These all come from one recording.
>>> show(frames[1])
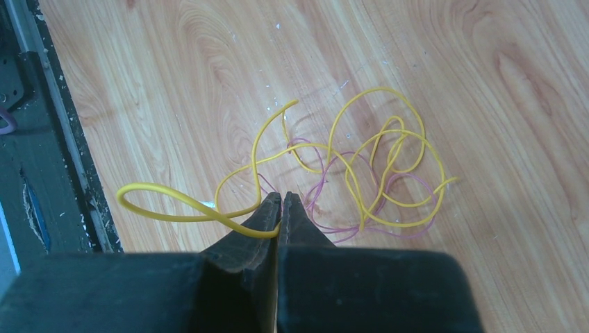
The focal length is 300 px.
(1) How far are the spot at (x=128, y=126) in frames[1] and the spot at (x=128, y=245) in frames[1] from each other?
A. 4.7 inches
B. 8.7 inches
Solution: A
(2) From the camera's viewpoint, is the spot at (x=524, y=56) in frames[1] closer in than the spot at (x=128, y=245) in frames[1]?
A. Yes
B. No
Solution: A
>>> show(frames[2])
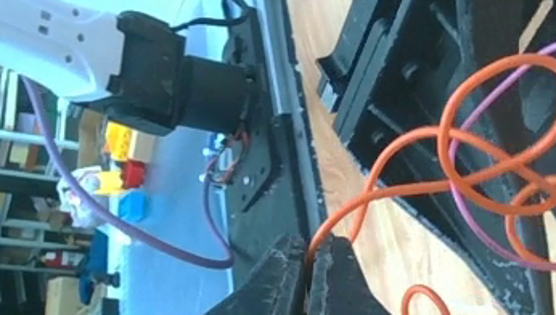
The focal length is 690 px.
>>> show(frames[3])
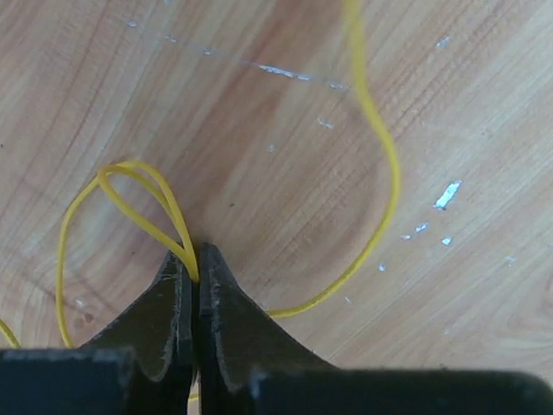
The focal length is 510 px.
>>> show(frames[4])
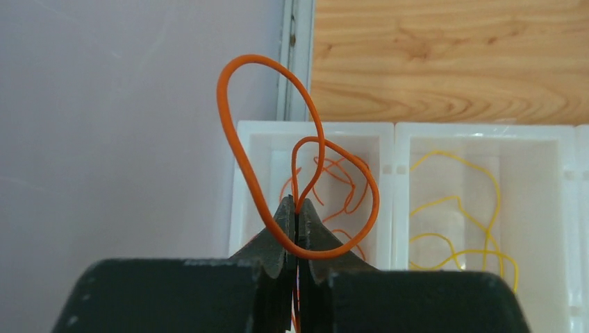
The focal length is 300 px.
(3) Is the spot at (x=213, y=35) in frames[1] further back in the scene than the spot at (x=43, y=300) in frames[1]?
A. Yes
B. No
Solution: A
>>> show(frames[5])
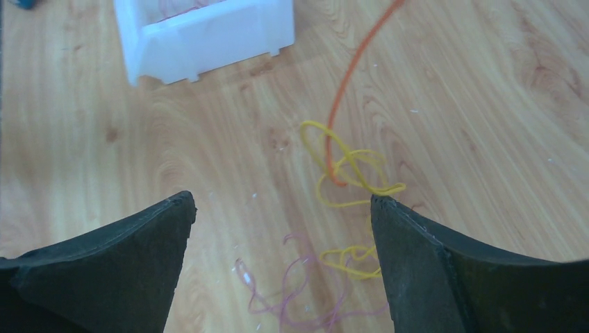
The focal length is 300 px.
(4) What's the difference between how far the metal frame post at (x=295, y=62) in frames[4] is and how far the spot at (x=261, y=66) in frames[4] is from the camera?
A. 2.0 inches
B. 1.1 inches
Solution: A
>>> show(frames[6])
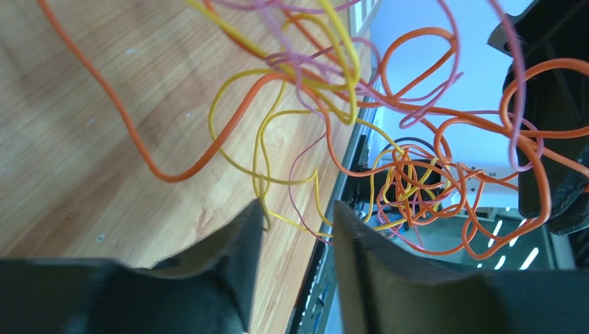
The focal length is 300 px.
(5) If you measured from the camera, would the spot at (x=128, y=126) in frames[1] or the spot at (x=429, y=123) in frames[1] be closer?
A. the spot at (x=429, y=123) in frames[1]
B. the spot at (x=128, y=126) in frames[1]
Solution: A
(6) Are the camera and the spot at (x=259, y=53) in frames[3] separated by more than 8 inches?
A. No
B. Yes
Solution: A
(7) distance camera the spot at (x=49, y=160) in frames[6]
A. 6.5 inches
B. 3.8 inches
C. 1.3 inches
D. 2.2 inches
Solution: B
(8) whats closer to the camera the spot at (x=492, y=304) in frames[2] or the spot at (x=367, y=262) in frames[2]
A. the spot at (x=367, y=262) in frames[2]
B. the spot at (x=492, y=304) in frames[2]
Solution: B
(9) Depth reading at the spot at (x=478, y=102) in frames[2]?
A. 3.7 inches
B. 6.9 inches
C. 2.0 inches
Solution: B
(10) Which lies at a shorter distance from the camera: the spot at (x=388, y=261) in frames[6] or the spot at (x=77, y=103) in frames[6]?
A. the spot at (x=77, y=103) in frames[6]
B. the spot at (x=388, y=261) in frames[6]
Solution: B
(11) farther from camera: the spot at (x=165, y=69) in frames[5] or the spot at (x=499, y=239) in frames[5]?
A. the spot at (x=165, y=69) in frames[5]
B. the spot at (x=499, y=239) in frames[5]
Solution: A
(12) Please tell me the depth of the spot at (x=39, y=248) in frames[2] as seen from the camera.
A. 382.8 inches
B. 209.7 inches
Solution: B
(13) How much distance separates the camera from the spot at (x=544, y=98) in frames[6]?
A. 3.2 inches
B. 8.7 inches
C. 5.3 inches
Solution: C
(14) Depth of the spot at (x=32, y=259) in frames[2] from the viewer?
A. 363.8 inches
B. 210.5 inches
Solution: B
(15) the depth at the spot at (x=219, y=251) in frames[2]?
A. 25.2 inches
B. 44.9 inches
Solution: A
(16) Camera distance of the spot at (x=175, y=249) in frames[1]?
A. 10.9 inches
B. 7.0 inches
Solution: A
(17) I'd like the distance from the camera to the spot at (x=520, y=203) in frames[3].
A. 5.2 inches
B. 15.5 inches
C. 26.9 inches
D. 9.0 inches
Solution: A
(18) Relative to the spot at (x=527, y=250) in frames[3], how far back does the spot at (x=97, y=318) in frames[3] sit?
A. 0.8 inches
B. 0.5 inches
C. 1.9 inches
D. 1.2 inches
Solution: D
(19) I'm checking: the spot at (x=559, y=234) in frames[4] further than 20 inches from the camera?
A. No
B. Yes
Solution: A
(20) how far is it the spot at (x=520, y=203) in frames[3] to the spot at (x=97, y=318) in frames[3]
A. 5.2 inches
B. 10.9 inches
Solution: A
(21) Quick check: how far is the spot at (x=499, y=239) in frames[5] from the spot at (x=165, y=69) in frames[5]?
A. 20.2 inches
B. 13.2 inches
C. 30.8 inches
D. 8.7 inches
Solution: B
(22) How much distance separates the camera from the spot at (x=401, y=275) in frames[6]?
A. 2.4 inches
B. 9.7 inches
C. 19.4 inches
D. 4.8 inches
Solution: A
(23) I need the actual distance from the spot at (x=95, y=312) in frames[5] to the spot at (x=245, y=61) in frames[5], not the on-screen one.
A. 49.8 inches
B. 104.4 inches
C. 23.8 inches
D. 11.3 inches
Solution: D
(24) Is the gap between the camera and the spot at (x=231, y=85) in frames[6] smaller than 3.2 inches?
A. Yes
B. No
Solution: B
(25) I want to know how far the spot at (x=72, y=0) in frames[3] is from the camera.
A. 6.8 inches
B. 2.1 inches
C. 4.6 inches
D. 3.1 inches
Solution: C
